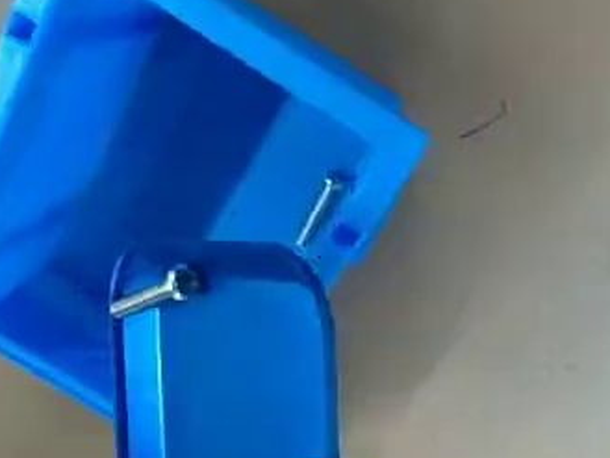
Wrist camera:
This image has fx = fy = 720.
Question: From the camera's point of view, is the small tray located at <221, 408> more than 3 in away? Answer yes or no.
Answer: yes

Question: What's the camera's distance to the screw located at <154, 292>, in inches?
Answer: The camera is 6.6 in from the screw located at <154, 292>.

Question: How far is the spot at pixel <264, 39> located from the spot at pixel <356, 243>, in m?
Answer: Around 0.059 m, point to point.

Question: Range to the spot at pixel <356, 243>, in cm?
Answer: 19.9 cm, roughly.

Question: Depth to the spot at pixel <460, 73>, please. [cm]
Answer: About 25.4 cm from the camera.

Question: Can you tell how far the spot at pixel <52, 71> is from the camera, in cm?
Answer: I'd estimate 21.7 cm.

